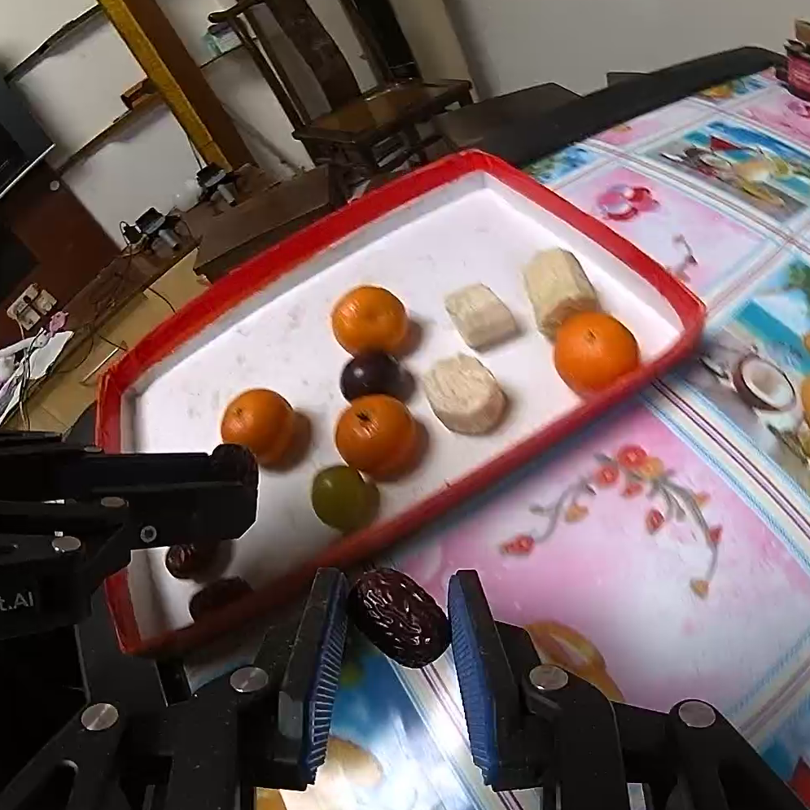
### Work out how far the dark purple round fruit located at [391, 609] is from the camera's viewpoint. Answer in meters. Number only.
0.114

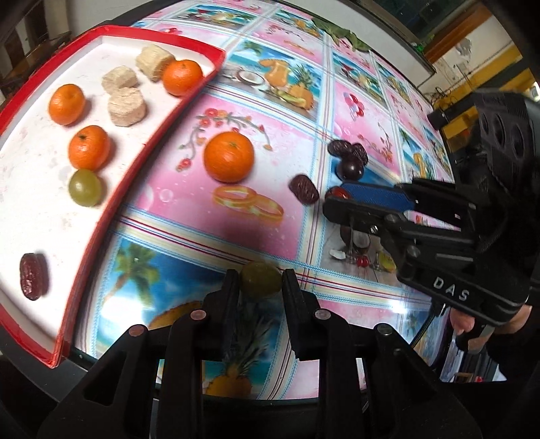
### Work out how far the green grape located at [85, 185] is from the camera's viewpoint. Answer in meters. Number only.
0.095

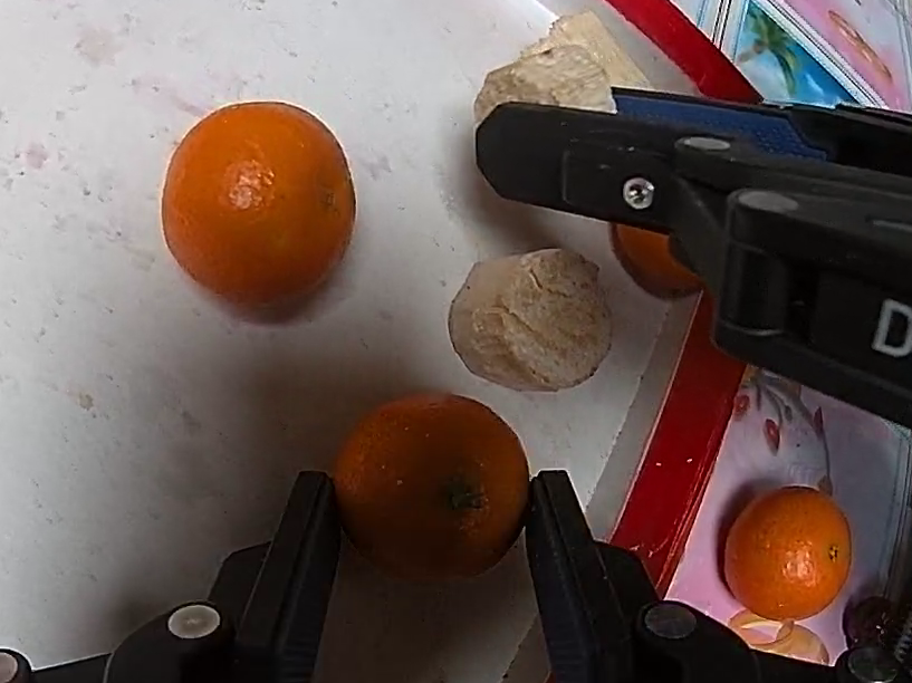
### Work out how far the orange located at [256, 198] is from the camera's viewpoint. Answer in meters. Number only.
0.105

